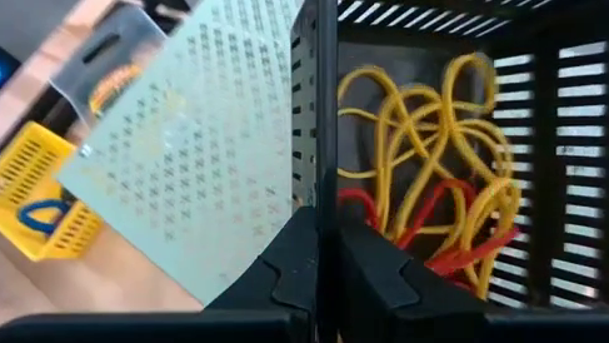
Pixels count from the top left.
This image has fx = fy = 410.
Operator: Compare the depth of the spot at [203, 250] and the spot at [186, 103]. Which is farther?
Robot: The spot at [186, 103].
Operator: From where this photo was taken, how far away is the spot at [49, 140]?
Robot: About 467 millimeters.
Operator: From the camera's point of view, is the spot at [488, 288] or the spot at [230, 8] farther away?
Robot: The spot at [230, 8].
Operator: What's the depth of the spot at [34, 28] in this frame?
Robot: About 2085 millimeters.
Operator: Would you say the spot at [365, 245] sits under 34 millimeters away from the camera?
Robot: No.
